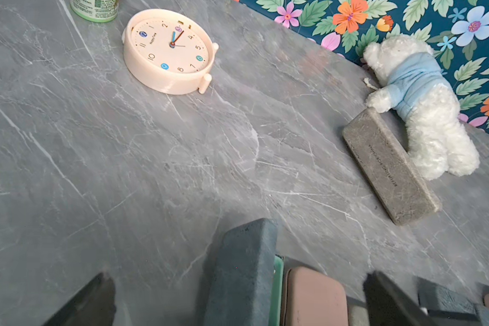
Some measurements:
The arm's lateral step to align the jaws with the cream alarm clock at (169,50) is 107 millimeters left.
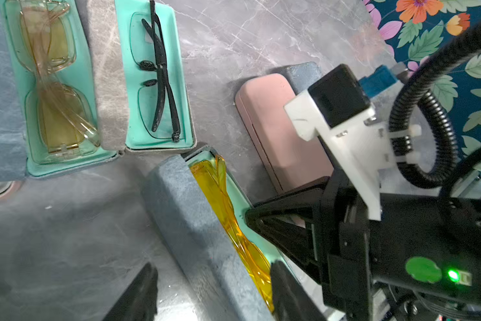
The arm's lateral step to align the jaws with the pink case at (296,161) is 84 millimeters right.
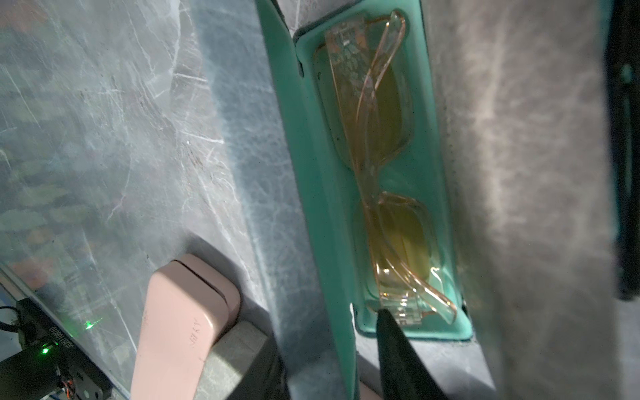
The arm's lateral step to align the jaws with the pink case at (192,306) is 98 millimeters left.
